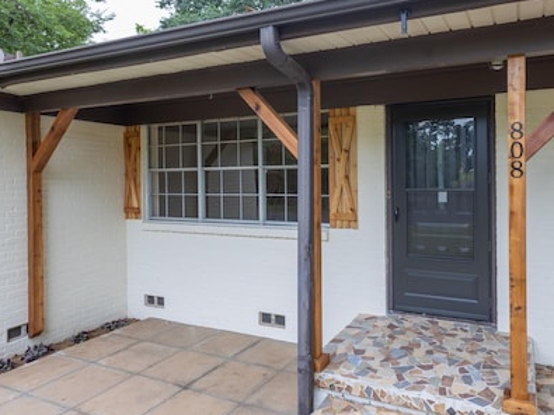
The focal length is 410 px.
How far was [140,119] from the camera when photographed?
4.91m

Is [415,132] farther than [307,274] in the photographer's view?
Yes

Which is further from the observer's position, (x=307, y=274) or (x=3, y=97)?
(x=3, y=97)

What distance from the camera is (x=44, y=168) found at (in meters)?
4.46

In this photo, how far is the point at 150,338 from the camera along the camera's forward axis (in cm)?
447

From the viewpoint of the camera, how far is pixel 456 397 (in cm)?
225

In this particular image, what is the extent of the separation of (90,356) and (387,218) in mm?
2960

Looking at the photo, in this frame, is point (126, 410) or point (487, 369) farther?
point (126, 410)

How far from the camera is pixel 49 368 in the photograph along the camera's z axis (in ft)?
13.0

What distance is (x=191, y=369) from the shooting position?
370 cm

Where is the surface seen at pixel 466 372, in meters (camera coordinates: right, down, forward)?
(1.19, 1.03, 2.50)

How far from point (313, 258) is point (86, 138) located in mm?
3286

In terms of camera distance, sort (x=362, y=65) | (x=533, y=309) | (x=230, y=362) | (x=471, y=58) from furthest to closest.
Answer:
(x=230, y=362) → (x=533, y=309) → (x=362, y=65) → (x=471, y=58)

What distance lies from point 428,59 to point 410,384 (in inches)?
75.3

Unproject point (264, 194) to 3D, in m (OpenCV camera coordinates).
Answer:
(-0.10, -0.15, 4.33)

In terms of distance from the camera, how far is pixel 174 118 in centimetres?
459

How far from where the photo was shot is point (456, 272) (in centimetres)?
323

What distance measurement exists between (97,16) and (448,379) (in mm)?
12877

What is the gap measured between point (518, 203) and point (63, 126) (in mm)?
3793

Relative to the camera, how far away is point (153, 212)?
5.17 metres

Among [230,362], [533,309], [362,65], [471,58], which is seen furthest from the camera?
[230,362]

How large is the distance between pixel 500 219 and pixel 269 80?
79.3 inches

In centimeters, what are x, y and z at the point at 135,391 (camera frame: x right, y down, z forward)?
(-102, 137, 341)
